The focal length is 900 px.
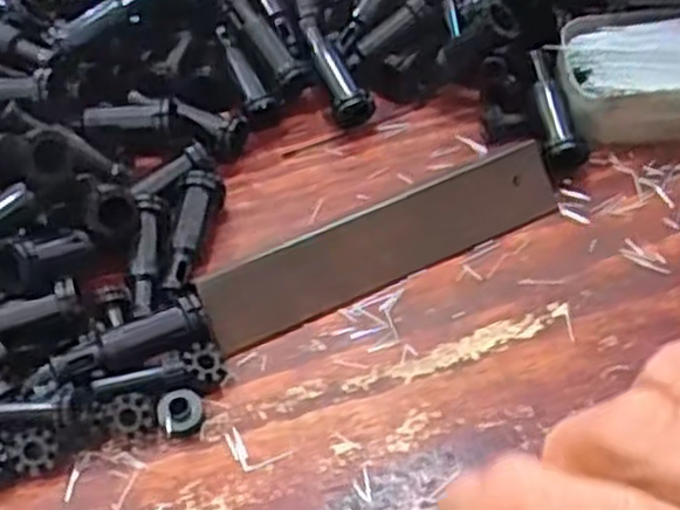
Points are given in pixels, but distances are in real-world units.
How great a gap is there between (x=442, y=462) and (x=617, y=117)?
197 millimetres

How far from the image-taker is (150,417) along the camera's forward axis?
0.374 metres

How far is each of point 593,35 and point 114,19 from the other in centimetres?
24.9

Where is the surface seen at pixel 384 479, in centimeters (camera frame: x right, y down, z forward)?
(1.8, 9.0, 35.9)

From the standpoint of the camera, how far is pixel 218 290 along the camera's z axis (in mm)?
406

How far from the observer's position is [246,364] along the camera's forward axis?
39.7 centimetres

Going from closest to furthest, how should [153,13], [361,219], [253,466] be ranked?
[253,466] → [361,219] → [153,13]

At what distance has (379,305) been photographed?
412 mm

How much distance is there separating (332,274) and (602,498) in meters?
0.263

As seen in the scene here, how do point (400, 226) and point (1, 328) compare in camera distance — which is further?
point (400, 226)

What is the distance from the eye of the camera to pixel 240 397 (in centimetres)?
38.7

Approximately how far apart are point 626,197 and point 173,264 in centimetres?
22.0

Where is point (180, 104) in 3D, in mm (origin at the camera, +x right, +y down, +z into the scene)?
(-82, -78, 468)

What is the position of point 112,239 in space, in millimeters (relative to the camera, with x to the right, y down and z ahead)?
(-106, -7, 421)

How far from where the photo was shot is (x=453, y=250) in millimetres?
427

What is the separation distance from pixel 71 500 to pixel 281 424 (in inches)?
3.50

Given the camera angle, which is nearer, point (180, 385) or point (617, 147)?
point (180, 385)

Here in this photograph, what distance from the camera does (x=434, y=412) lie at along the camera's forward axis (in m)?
0.376

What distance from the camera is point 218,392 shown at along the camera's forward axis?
1.274ft

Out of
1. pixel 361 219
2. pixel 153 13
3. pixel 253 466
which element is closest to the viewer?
pixel 253 466

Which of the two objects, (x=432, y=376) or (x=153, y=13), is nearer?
(x=432, y=376)

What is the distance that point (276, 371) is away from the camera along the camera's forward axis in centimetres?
39.4

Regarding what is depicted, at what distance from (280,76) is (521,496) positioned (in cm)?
34.3
